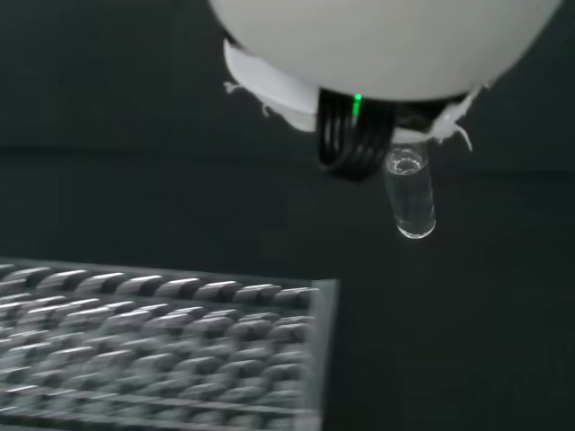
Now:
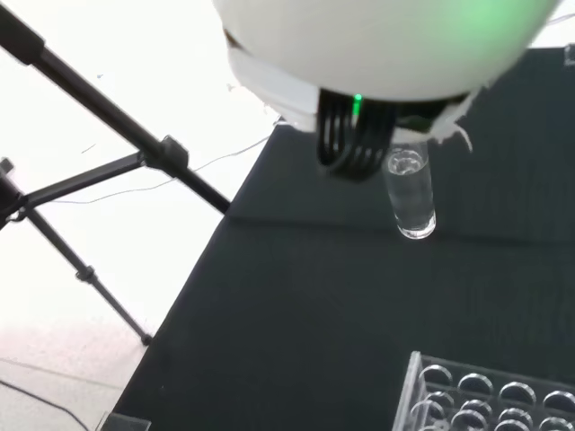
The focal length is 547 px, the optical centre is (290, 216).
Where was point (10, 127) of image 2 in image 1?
out of view
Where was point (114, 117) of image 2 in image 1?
out of view
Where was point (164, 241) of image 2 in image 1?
out of view
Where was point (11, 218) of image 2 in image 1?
out of view
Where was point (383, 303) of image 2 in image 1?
out of view
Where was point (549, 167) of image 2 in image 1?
[150, 86]
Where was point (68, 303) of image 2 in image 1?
out of view
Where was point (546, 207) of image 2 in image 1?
[138, 122]
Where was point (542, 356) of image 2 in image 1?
[97, 252]
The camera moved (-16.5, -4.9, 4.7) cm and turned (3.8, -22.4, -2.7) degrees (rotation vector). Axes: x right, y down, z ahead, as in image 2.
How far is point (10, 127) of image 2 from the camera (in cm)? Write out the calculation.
In image 1: out of view, so can't triangulate
Estimated depth ≈ 231.4 cm
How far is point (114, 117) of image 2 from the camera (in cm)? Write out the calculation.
In image 1: out of view, so can't triangulate
Estimated depth ≈ 52.4 cm
